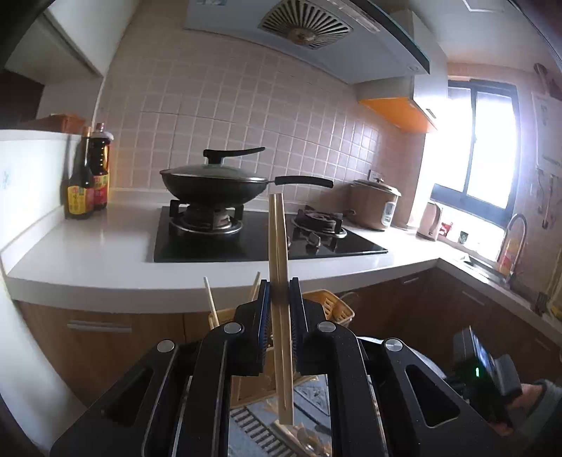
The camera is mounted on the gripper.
Depth estimate for the spot at pixel (368,165), please.
A) 237.1 centimetres B) 32.9 centimetres C) 63.5 centimetres D) 122.7 centimetres
D) 122.7 centimetres
please estimate depth for the spot at pixel (392,78)
A) 77.9 centimetres B) 365.9 centimetres C) 793.4 centimetres D) 168.8 centimetres
A) 77.9 centimetres
Depth estimate for the spot at pixel (390,235), please.
A) 221.3 centimetres B) 1049.1 centimetres C) 101.7 centimetres D) 481.9 centimetres
C) 101.7 centimetres
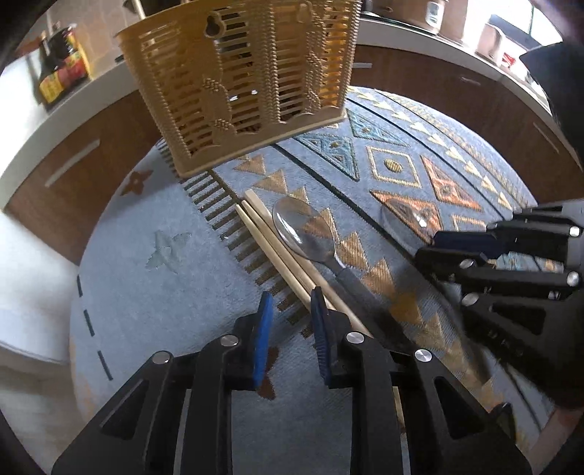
Depth estimate for the spot at pixel (100,269), please.
A) 14.6 centimetres B) 24.6 centimetres
A) 14.6 centimetres
please estimate depth for the spot at pixel (470,202)
A) 16.8 centimetres B) 7.9 centimetres C) 3.7 centimetres D) 35.9 centimetres
A) 16.8 centimetres
Depth estimate for the spot at pixel (232,274), please.
A) 14.4 centimetres B) 9.4 centimetres
A) 14.4 centimetres
